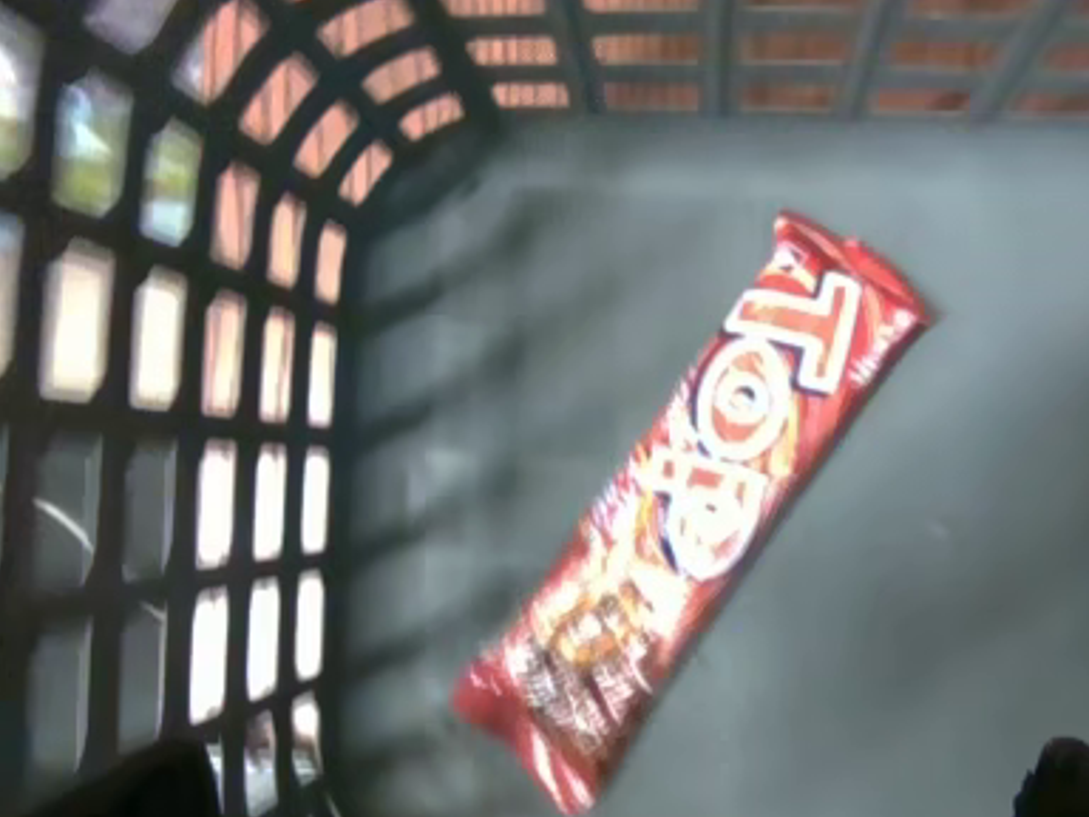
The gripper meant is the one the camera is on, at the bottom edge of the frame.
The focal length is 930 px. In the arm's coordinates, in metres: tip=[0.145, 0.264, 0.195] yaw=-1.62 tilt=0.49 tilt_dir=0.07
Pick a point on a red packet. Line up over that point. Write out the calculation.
Red packet: pixel (560, 687)
Going straight down, the gripper lands at: (647, 604)
Gap right in the picture ≈ -0.025 m
Gap up in the picture ≈ -0.025 m
Picture right, in the arm's axes = (cos(yaw), sin(yaw)) = (cos(-1.62), sin(-1.62)) = (-0.049, -0.999)
Picture up, in the arm's axes = (-sin(yaw), cos(yaw)) = (0.999, -0.049)
Move = gap right × picture right + gap up × picture up = -0.025 × (-0.049, -0.999) + (-0.025) × (0.999, -0.049) = (-0.024, 0.026) m
New position = tip + move = (0.145, 0.264) + (-0.024, 0.026) = (0.121, 0.290) m
Distance to move = √((-0.024)² + 0.026²) = 0.035 m
Lined up already (within 0.02 m)? 0.035 ≥ 0.02, so no
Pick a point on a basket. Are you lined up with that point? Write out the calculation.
Basket: pixel (231, 248)
Going straight down, the gripper lands at: (647, 604)
Gap right in the picture ≈ -0.096 m
Gap up in the picture ≈ 0.086 m
Picture right, in the arm's axes = (cos(yaw), sin(yaw)) = (cos(-1.62), sin(-1.62)) = (-0.049, -0.999)
Picture up, in the arm's axes = (-sin(yaw), cos(yaw)) = (0.999, -0.049)
Move = gap right × picture right + gap up × picture up = -0.096 × (-0.049, -0.999) + 0.086 × (0.999, -0.049) = (0.091, 0.092) m
New position = tip + move = (0.145, 0.264) + (0.091, 0.092) = (0.236, 0.356) m
Distance to move = √(0.091² + 0.092²) = 0.129 m
Lined up (within 0.02 m)? 0.129 ≥ 0.02, so no
